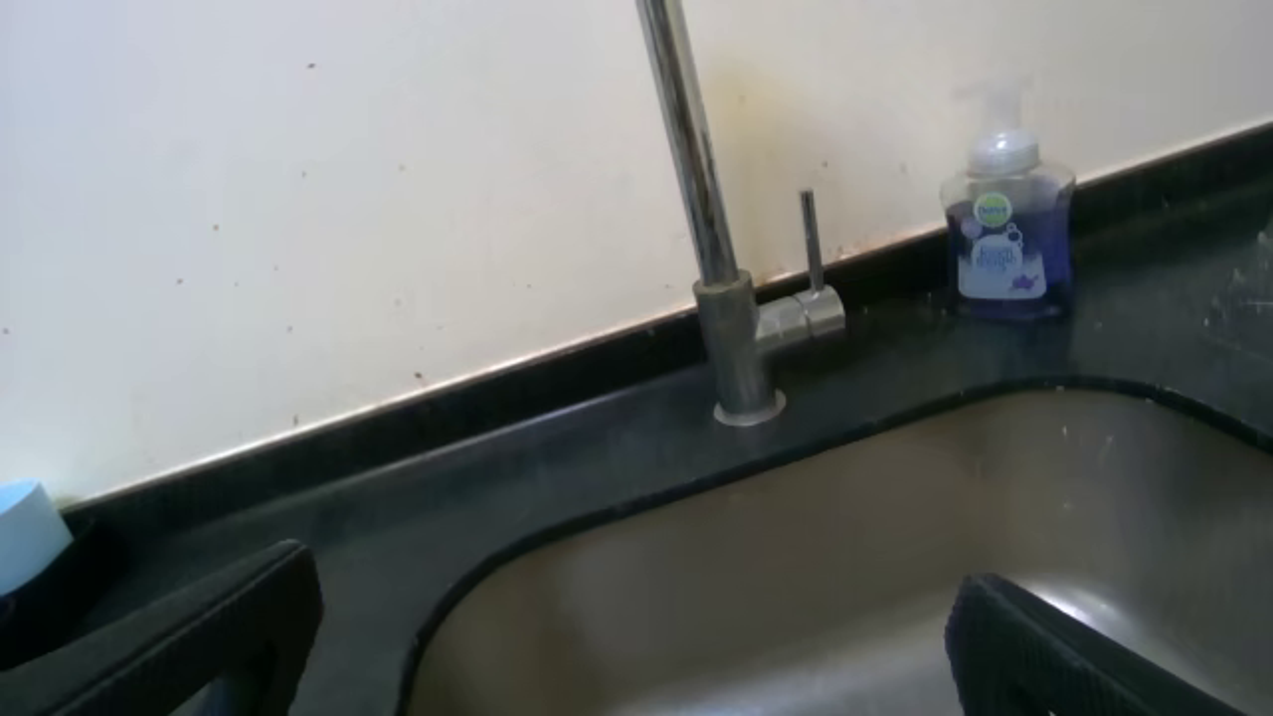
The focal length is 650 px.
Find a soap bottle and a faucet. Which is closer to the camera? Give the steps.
Soap bottle: pixel (1013, 221), depth ≈ 40.8 cm
Faucet: pixel (697, 199), depth ≈ 36.8 cm
Comparison: 36.8 < 40.8
Closer: faucet
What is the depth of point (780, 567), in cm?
38.7
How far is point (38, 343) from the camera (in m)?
0.438
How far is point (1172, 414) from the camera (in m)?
0.321
